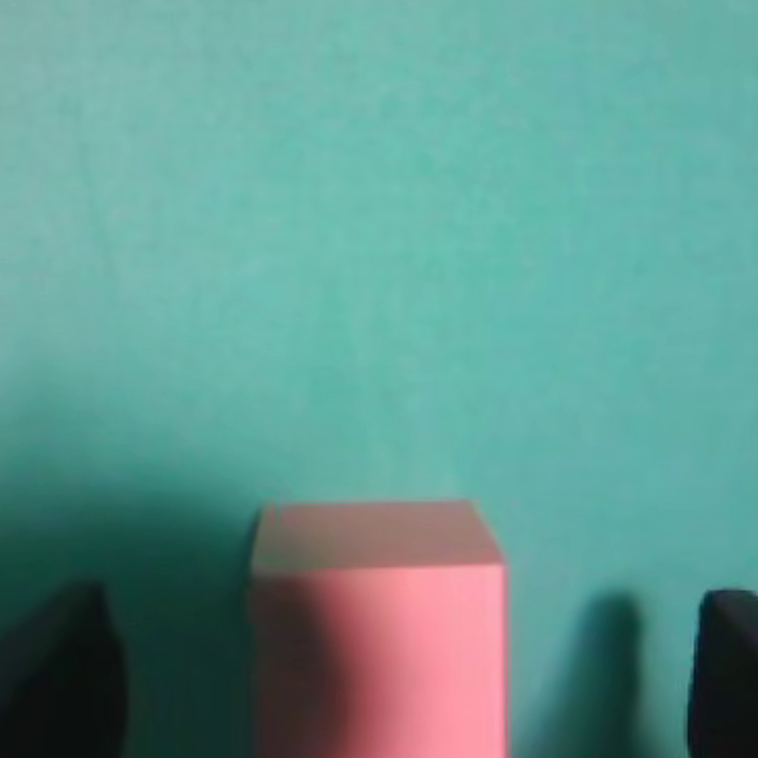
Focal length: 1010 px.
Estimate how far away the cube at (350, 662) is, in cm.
11.7
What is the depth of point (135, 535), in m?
0.144
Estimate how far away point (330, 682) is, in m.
0.119
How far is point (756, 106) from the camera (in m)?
0.148
